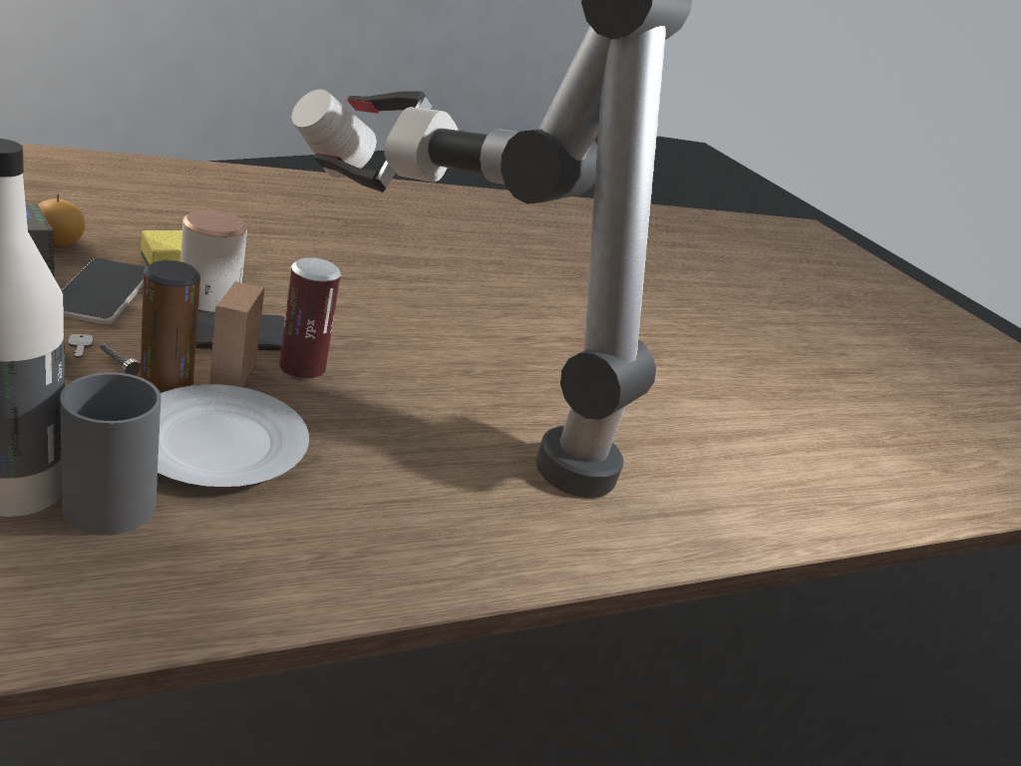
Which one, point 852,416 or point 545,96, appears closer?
point 852,416

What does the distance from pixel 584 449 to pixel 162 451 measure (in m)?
0.421

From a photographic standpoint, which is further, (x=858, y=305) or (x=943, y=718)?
(x=943, y=718)

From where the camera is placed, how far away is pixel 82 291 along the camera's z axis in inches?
40.15

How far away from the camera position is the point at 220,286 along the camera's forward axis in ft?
3.437

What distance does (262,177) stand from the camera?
1513 millimetres

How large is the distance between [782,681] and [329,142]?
4.982 feet

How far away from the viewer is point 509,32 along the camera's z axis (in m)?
4.792

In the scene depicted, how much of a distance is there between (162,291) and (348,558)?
0.322 metres

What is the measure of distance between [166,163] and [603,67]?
0.958m

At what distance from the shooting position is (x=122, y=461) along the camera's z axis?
2.238 feet

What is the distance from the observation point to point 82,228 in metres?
1.113

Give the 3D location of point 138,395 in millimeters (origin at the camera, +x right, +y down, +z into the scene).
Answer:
(-315, 11, 725)

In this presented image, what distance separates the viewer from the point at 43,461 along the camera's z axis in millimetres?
698

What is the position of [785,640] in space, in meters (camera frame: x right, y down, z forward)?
(0.641, 0.602, 2.001)

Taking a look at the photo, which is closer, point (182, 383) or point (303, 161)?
point (182, 383)

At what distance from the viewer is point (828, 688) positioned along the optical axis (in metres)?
1.900
